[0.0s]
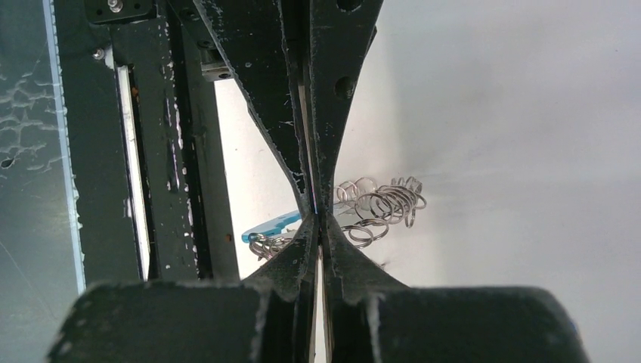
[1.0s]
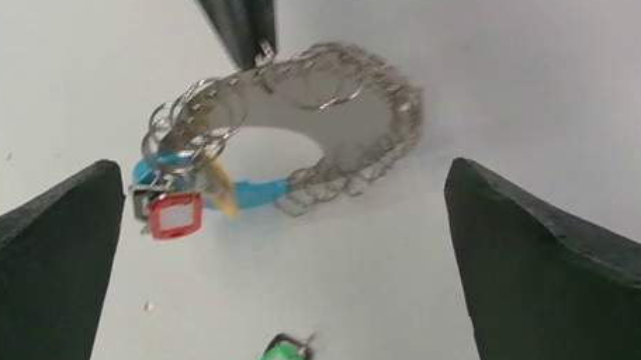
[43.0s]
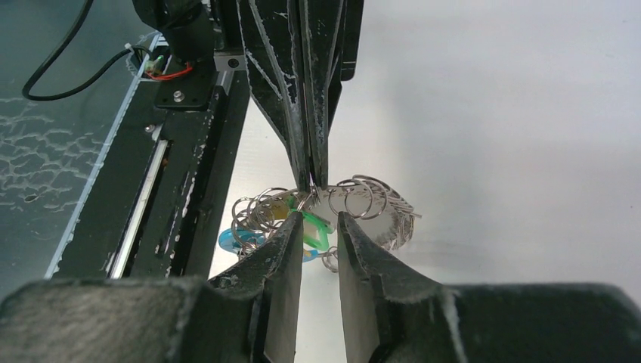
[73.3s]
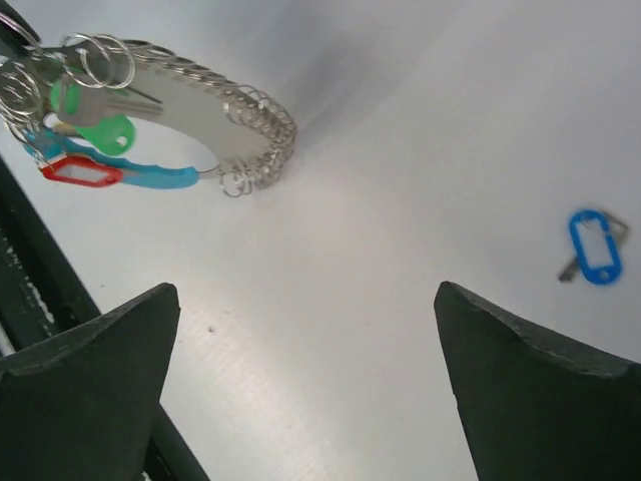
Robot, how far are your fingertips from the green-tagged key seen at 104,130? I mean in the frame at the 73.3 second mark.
13.9 centimeters.

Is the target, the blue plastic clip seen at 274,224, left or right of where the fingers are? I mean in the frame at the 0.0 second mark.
Left.

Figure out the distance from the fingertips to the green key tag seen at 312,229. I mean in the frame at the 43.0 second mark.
2.1 centimeters.

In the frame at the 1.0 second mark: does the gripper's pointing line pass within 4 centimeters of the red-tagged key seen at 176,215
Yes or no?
No.

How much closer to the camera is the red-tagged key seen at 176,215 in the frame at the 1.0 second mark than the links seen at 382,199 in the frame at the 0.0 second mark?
8.4 centimeters.

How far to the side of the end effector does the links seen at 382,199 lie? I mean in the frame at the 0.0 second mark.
Right 6.1 centimeters.

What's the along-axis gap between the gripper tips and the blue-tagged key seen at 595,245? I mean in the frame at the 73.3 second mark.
8.5 centimeters.

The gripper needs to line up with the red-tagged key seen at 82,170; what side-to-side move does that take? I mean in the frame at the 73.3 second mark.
Left 12.3 centimeters.

